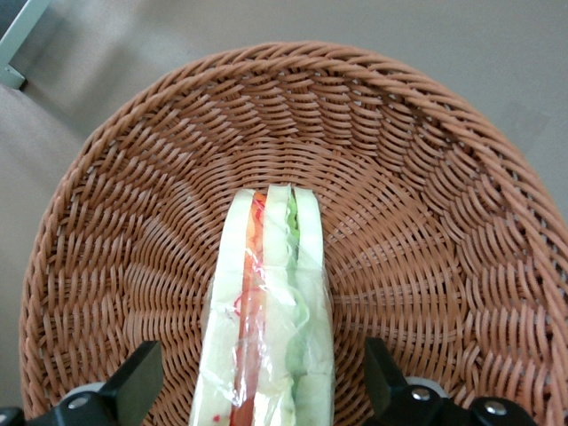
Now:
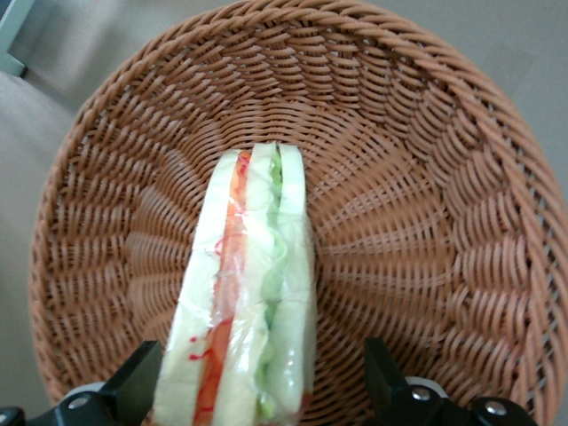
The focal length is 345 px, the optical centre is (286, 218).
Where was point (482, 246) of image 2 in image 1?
[497, 308]
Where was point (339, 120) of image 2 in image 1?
[355, 166]
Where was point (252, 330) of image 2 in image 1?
[279, 409]
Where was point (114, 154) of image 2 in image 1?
[120, 184]
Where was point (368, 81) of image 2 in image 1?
[389, 133]
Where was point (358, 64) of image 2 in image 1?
[380, 116]
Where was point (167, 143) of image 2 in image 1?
[175, 174]
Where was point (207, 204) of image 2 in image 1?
[222, 253]
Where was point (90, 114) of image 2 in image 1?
[99, 144]
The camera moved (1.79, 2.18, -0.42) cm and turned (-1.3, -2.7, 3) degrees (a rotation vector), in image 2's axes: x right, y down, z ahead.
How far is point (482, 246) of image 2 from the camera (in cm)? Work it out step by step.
Same point in image 1: (497, 308)
Lens distortion: small
Without the rotation = (497, 308) rotated by (1.3, 2.7, -3) degrees = (523, 290)
Shift in y = 290 - 246 = 44 px
Pixels from centre = 290 - 218 = 72 px
Depth = (focal length · move down - pixels from centre · move ahead) / shift = (345 · 2.18 - 72 · (-0.42)) / 44 = (752.1 - (-30.24)) / 44 = 782.34 / 44 = 17.8 cm
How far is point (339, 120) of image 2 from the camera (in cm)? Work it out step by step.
Same point in image 1: (355, 166)
Lens distortion: small
Without the rotation = (355, 166) rotated by (1.3, 2.7, -3) degrees = (369, 153)
Shift in y = 153 - 120 = 33 px
Pixels from centre = 153 - 218 = -65 px
Depth = (focal length · move down - pixels from centre · move ahead) / shift = (345 · 2.18 - (-65) · (-0.42)) / 33 = (752.1 - 27.3) / 33 = 724.8 / 33 = 22.0 cm
